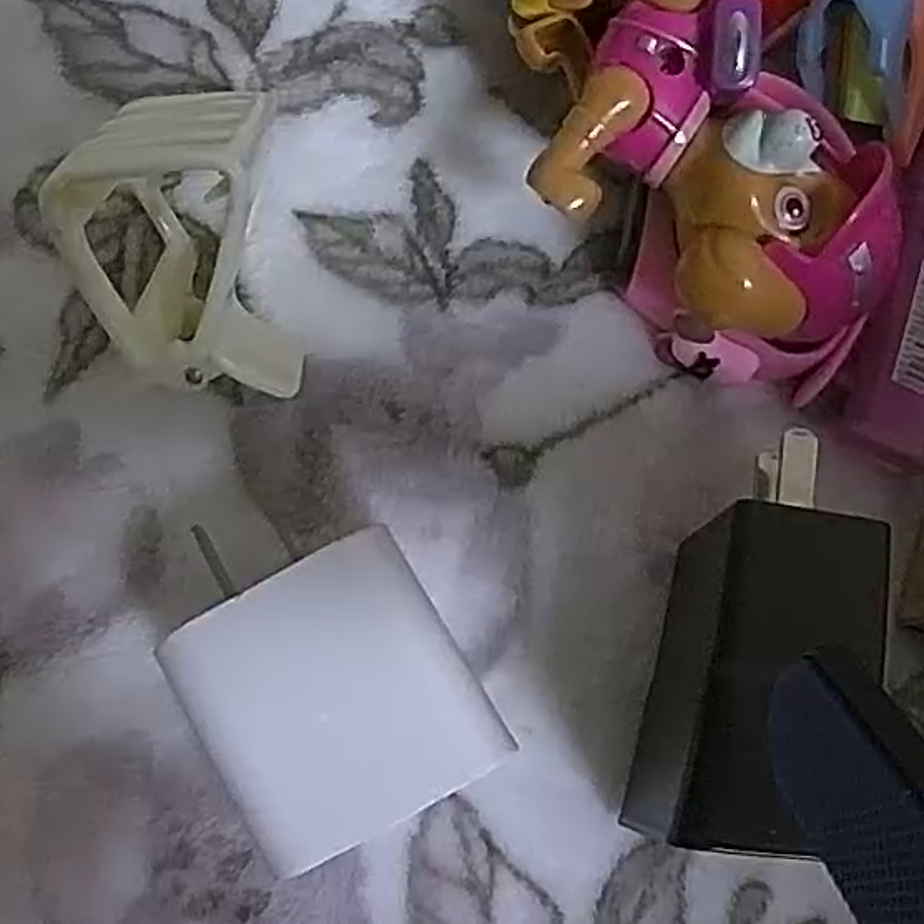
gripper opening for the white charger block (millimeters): 40
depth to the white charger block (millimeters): 143
